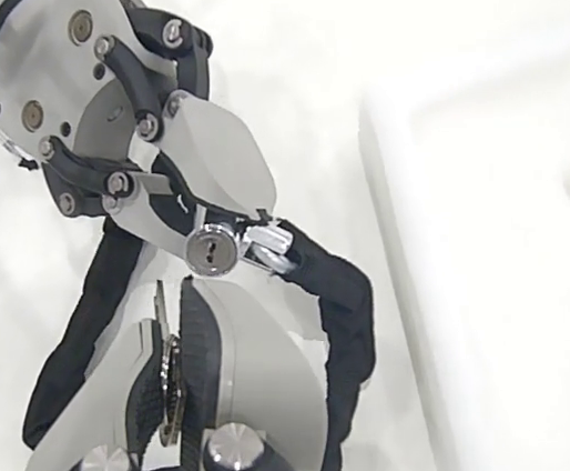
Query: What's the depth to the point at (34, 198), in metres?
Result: 0.322 m
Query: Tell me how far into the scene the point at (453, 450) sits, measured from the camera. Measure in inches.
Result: 8.4 in
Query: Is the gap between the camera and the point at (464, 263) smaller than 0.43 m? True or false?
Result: true
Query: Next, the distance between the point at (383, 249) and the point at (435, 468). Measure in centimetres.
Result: 10.9 cm
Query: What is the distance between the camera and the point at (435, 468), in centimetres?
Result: 24.9 cm
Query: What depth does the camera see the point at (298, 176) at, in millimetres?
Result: 300 mm
